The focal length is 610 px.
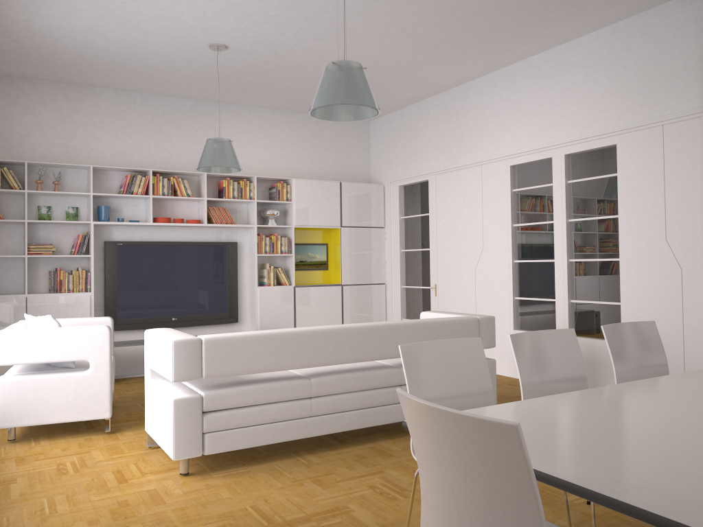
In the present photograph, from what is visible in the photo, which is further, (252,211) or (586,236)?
(252,211)

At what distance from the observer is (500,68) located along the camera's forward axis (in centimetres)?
693

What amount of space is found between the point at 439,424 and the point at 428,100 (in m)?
7.06

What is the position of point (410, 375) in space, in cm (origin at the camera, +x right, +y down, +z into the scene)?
(26, 55, 266)

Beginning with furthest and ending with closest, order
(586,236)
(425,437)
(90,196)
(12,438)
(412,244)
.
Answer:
(412,244) → (90,196) → (586,236) → (12,438) → (425,437)

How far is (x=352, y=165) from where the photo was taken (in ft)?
30.3

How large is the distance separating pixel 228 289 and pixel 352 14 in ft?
13.3

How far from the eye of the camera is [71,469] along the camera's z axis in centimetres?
391

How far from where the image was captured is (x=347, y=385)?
4.26m

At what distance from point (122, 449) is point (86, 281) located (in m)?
3.24

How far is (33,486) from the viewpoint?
360 centimetres

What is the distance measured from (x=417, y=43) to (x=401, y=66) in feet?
2.36

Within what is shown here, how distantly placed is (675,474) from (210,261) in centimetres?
687

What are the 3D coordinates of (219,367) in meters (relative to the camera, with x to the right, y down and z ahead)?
(-0.82, 0.73, 3.80)

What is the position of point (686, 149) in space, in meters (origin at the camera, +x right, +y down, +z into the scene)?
(2.80, -0.84, 5.08)

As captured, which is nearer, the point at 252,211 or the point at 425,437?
the point at 425,437

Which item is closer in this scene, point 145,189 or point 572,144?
point 572,144

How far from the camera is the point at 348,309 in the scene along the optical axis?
8.66m

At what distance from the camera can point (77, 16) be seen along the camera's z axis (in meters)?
5.33

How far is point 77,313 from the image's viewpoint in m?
6.90

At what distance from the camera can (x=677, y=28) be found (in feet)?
16.9

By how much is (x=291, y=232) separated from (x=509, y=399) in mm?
3861

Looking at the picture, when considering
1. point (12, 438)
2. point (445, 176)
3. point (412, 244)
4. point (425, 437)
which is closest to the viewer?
point (425, 437)
